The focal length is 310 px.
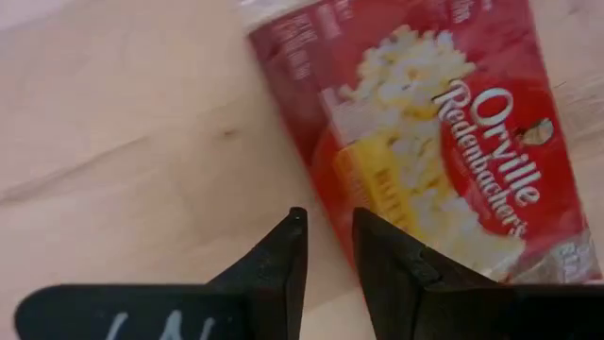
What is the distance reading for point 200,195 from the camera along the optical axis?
0.116m

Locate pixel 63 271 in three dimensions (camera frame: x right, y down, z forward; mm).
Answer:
(-89, 37, 112)

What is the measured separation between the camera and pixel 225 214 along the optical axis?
119 mm

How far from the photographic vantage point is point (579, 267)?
0.442 ft

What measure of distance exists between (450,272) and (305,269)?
1.70 inches

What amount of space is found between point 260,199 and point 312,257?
3.3cm

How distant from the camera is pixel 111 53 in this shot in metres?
0.105

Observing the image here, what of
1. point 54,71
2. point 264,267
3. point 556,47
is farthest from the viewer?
point 556,47

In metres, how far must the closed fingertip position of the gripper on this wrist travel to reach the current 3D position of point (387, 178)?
0.029

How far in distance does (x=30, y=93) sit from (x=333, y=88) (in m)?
0.104

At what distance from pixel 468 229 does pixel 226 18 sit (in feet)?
0.411

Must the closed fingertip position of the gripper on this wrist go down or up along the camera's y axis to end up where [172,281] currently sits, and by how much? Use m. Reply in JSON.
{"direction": "down", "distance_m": 0.024}

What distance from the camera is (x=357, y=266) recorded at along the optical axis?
0.098 m

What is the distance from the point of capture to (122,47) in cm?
10.5

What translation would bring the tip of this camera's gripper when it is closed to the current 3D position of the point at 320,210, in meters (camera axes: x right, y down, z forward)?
(-0.004, -0.004, 0.016)

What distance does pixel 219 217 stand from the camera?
118mm

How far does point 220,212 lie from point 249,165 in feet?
0.070

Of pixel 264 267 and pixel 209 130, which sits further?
pixel 209 130

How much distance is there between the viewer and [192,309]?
0.034 meters

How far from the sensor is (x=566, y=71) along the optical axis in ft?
0.442

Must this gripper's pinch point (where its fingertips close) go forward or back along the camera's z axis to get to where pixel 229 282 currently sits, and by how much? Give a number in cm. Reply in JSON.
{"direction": "back", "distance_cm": 5.1}

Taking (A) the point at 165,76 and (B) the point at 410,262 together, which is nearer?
(B) the point at 410,262

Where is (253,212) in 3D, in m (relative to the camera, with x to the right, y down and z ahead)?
(-0.020, 0.016, 0.120)

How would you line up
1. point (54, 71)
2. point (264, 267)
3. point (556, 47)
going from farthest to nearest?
point (556, 47) > point (54, 71) > point (264, 267)

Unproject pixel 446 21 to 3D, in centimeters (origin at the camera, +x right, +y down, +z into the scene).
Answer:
(5.4, -5.7, 11.4)

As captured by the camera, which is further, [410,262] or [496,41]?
[496,41]

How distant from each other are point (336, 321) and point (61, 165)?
0.404 ft
